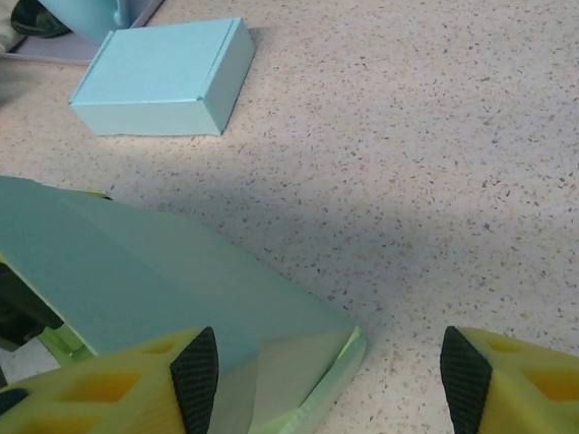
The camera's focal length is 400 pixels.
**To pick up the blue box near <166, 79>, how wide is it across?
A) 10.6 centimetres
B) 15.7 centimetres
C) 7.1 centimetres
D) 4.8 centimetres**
B) 15.7 centimetres

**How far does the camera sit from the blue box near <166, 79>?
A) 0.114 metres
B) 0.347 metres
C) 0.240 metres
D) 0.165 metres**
B) 0.347 metres

